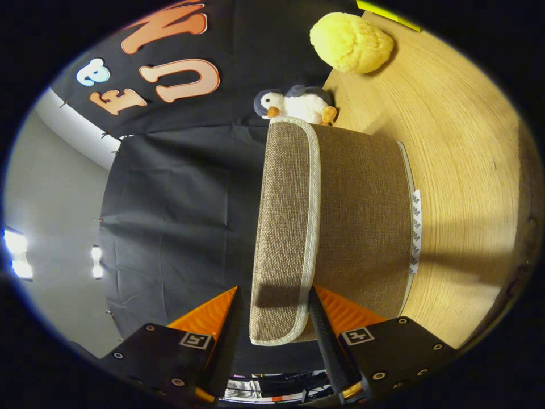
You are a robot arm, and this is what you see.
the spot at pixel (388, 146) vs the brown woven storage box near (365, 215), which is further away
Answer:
the spot at pixel (388, 146)
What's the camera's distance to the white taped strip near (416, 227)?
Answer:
6.9 inches
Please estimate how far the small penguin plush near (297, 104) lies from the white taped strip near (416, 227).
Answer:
16.8 inches
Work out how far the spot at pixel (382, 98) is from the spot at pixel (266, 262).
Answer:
13.3 inches
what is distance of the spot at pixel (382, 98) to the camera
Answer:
8.9 inches
